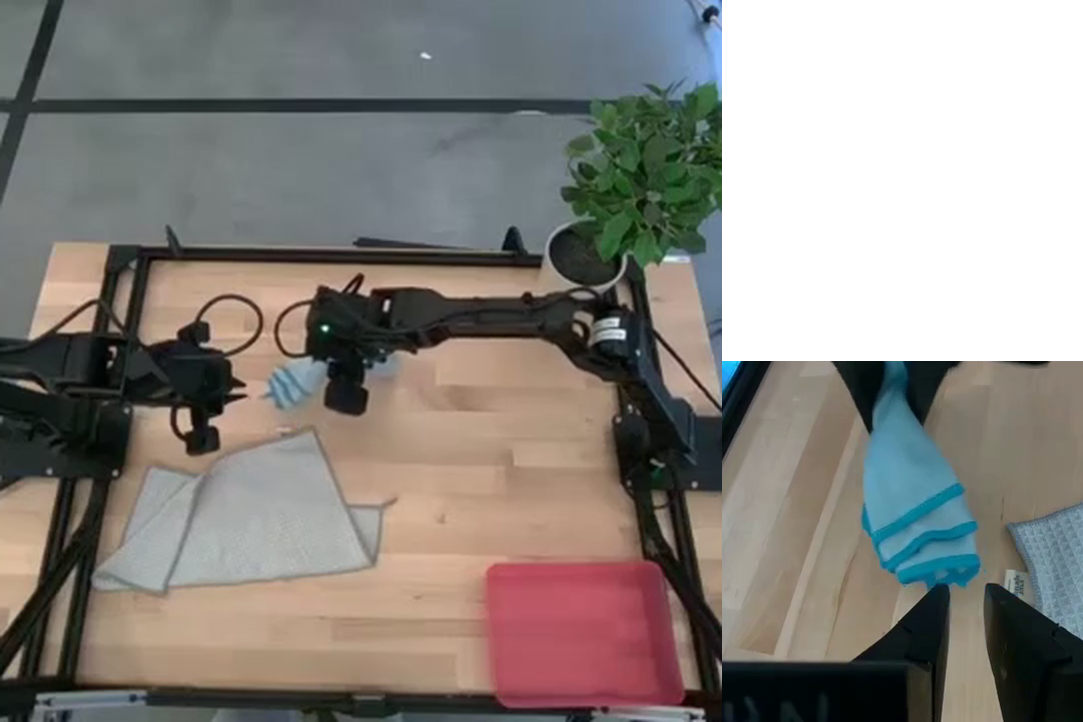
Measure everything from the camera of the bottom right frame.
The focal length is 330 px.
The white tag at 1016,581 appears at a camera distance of nine inches.
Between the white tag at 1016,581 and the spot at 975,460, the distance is five inches.
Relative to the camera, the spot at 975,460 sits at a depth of eleven inches.
